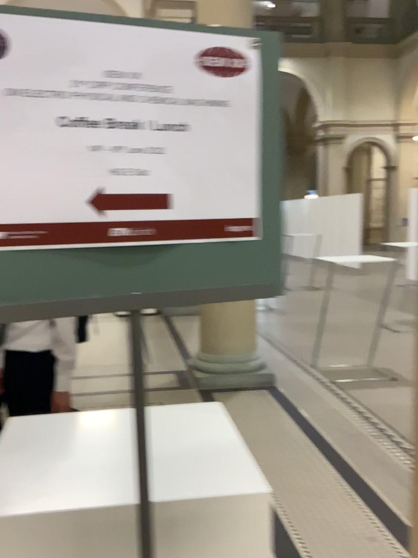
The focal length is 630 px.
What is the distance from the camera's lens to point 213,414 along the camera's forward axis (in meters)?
1.70

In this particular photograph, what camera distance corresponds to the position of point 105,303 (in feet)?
2.85

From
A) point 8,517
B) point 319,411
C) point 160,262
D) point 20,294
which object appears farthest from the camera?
point 319,411

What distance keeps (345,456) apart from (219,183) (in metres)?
3.33

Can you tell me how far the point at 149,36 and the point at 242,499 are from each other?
0.85m

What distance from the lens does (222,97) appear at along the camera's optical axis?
0.91 metres

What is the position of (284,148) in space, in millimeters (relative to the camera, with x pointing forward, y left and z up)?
(969, -114, 199)

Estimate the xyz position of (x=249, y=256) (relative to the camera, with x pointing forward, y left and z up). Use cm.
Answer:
(96, -6, 3)

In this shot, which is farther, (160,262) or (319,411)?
(319,411)

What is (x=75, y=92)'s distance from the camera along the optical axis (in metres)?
0.85

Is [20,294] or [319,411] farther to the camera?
[319,411]

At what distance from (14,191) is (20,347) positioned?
212cm

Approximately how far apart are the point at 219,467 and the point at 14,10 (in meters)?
0.97

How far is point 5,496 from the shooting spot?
1243 mm

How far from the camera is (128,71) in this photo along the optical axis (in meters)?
0.87

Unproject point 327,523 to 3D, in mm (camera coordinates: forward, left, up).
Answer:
(3054, -583, -1197)

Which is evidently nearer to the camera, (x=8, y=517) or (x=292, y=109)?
(x=292, y=109)

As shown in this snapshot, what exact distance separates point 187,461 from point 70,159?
0.80 meters

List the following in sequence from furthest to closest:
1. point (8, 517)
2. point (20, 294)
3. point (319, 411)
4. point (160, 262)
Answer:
point (319, 411) → point (8, 517) → point (160, 262) → point (20, 294)

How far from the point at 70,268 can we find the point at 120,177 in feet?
0.48

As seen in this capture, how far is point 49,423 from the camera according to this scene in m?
1.64

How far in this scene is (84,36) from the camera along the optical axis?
85cm

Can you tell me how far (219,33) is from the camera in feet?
3.13
